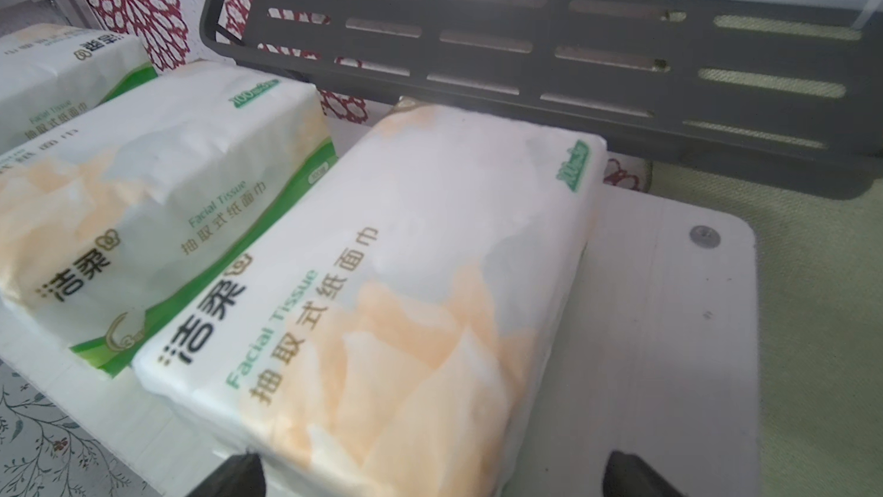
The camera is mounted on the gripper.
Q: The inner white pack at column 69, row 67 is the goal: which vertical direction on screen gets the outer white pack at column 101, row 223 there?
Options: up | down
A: up
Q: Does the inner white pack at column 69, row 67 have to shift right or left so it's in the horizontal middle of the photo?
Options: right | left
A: right
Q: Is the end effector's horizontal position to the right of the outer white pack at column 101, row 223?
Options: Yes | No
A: Yes
